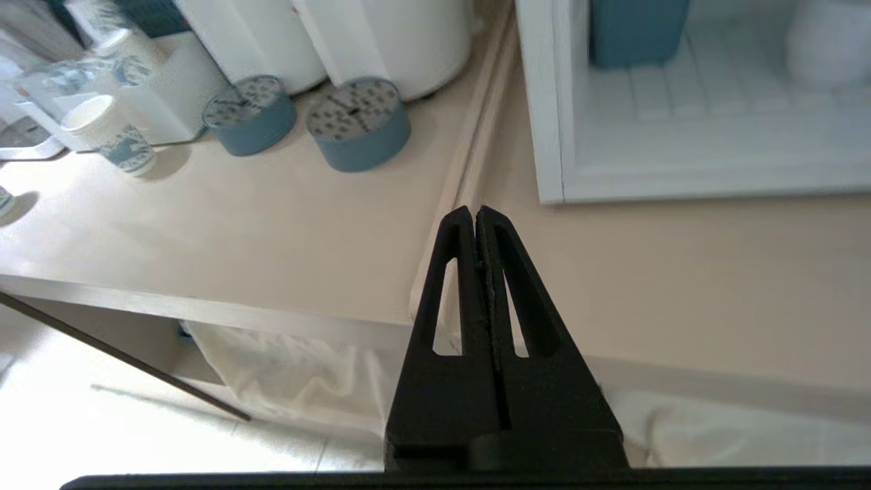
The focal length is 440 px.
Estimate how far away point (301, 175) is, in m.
0.560
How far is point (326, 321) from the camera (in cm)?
43.9
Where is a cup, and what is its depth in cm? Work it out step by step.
Location: (95, 121)
Edge pixels: (100, 154), (125, 118)
Apparent span = √((125 − 100)² + (154 − 118)²) = 44 px
Actual span ≈ 6.4 cm
Depth = focal length × actual span / apparent span = 440 × 6.4 / 44 = 64.0 cm
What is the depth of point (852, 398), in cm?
29.4
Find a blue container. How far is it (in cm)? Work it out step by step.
Location: (249, 114)
Edge pixels: (216, 136), (287, 95)
Apparent span = √((287 − 216)² + (136 − 95)²) = 82 px
Actual span ≈ 11.1 cm
Depth = focal length × actual span / apparent span = 440 × 11.1 / 82 = 59.6 cm
